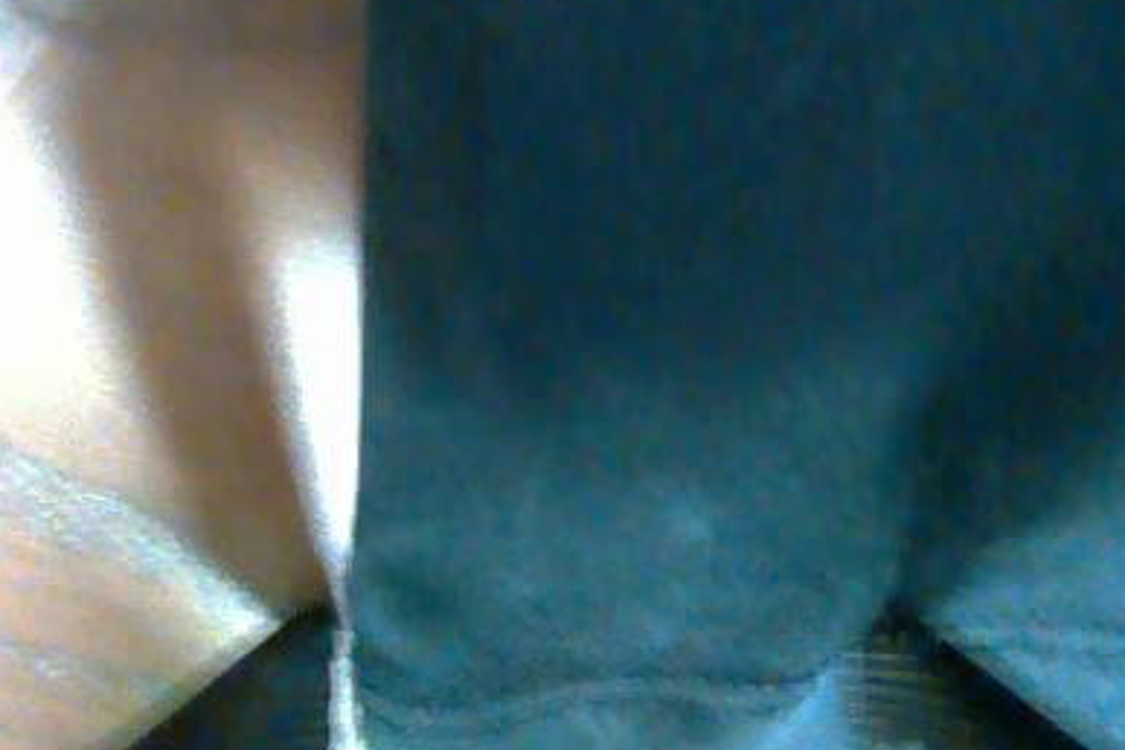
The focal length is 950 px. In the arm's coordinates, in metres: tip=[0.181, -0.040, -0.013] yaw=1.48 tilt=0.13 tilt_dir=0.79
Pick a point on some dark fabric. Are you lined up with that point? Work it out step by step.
Dark fabric: at (946, 146)
Going straight down, the gripper lands at: (588, 642)
Error right in the image ≈ 0.027 m
Error up in the image ≈ 0.052 m
Image right, in the arm's axes = (cos(yaw), sin(yaw)) = (cos(1.48), sin(1.48)) = (0.091, 0.996)
Image up, in the arm's axes = (-sin(yaw), cos(yaw)) = (-0.996, 0.091)
Move = error right * image right + error up * image up = 0.027 * (0.091, 0.996) + 0.052 * (-0.996, 0.091) = (-0.049, 0.032) m
Target = tip + move = (0.181, -0.040) + (-0.049, 0.032) = (0.132, -0.008) m
Length of the move = sqrt((-0.049)^2 + 0.032^2) = 0.059 m
Lined up (within 0.02 m)? 0.059 >= 0.02, so no
